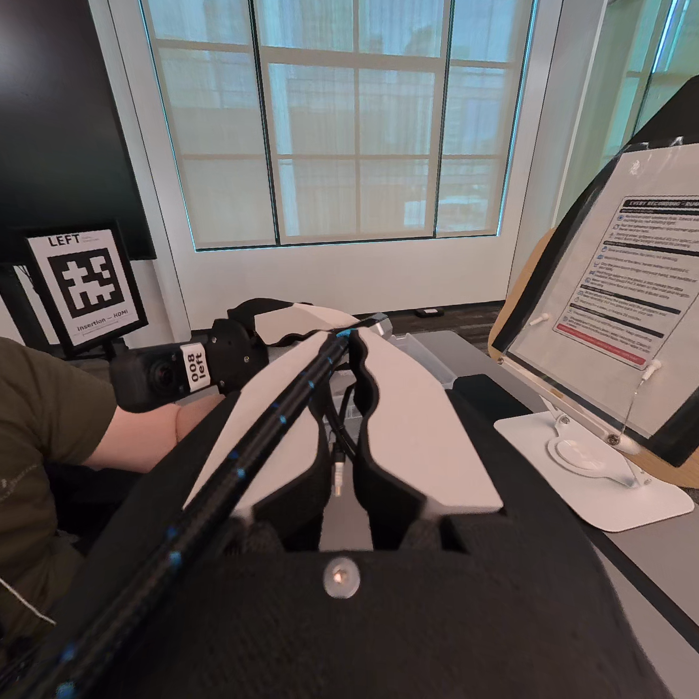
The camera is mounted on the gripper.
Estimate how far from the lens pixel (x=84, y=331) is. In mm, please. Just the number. 826
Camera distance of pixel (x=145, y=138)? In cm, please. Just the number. 237.4
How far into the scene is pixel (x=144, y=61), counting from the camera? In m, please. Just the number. 2.219
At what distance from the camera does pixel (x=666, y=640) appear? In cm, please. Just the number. 29.5
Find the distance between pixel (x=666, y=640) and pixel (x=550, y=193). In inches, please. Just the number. 137.4
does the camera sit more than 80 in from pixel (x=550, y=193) yes
